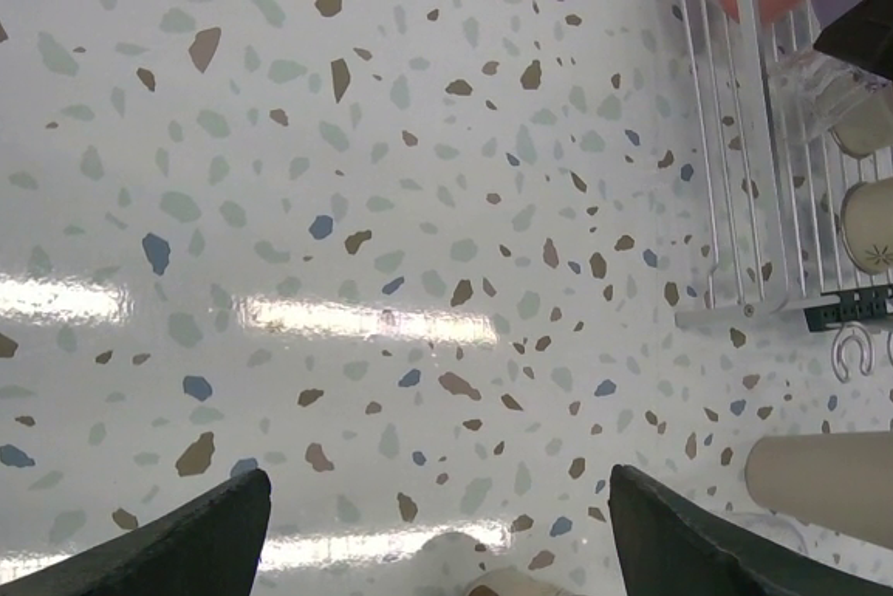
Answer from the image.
By how much, and which way, is the beige cup located at column 882, row 488 off to the side of the gripper? No need to be exact.

Right by 27 centimeters.

Measure the gap from the fingertips to the dish rack located at column 776, row 256. No need to be exact.

About 34 centimeters.

What's the remaining forward stroke to the beige cup located at column 882, row 488? No need to be exact.

About 12 centimeters.

